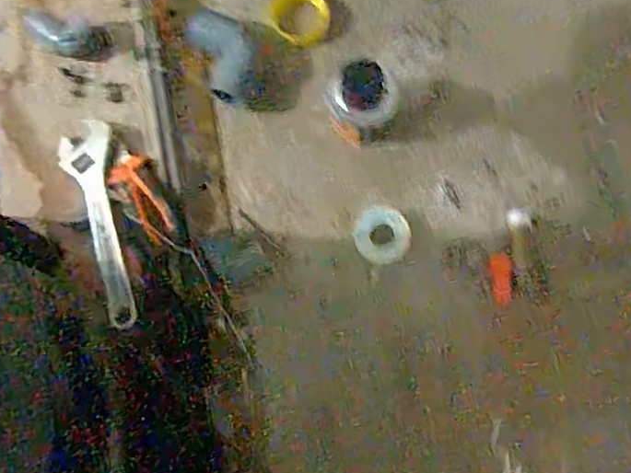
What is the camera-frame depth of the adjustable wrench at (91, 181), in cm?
58.1
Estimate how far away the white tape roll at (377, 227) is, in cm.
55.5
